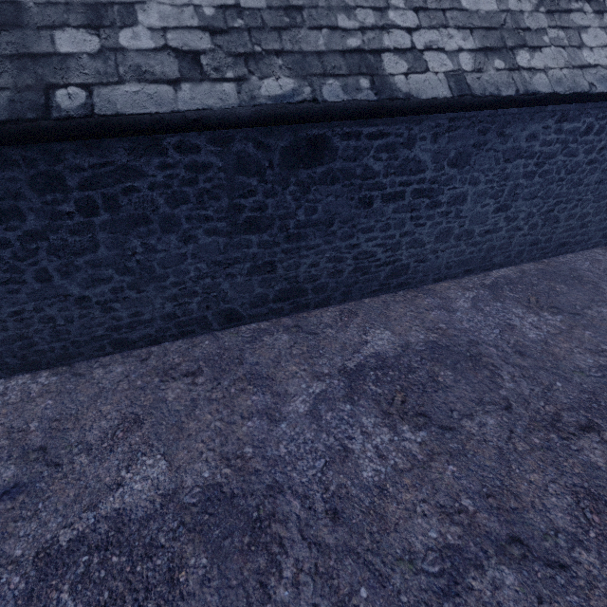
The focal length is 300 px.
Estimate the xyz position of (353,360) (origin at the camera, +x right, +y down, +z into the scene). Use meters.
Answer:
(0.69, 0.79, 4.18)

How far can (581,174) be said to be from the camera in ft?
16.9

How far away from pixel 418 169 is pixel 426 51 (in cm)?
128

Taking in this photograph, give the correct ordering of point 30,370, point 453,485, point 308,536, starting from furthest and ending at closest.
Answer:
point 30,370, point 453,485, point 308,536

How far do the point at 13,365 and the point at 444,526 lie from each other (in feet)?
17.6

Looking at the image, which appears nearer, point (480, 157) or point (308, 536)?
point (308, 536)

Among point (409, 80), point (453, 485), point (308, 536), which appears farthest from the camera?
point (409, 80)

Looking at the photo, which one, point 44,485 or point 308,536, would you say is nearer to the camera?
point 308,536

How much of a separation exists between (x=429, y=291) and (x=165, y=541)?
16.3 ft

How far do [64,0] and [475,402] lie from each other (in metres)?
5.92

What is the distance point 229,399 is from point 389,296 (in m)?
3.17

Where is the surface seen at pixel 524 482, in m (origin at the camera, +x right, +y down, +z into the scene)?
(2.14, 1.73, 2.93)

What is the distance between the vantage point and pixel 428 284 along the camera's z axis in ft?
18.2

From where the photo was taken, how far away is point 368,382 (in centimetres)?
389

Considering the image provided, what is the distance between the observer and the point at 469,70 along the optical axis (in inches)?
144

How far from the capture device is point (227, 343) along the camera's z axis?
4488mm

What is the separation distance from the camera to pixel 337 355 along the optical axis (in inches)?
168

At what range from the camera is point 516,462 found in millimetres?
3076

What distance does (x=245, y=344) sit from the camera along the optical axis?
14.6 feet

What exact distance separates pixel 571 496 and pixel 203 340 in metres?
4.52

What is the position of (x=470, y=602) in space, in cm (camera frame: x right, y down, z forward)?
(126, 225, 229)

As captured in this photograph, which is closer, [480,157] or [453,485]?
[453,485]

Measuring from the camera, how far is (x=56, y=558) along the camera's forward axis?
2.55m
